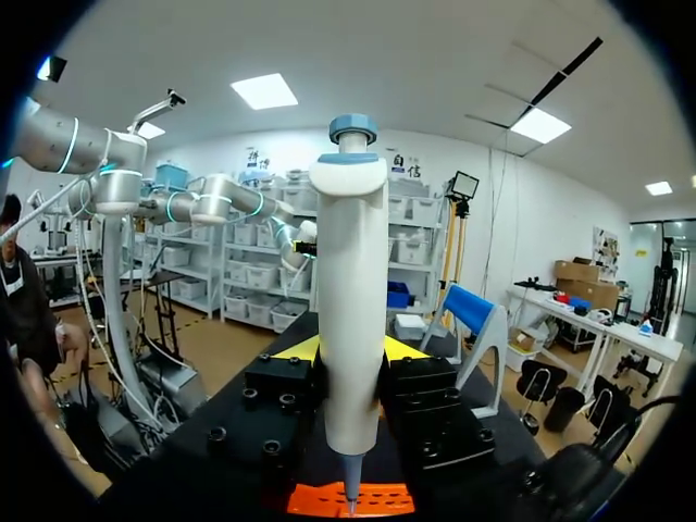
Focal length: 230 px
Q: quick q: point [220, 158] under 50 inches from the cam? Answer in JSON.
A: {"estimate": false}
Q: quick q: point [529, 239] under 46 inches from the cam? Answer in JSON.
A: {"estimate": false}
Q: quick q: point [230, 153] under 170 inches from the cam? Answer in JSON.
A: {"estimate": true}
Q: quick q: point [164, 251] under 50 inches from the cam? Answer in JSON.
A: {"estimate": false}
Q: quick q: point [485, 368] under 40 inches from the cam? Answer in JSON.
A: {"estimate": false}
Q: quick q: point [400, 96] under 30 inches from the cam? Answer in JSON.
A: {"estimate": false}
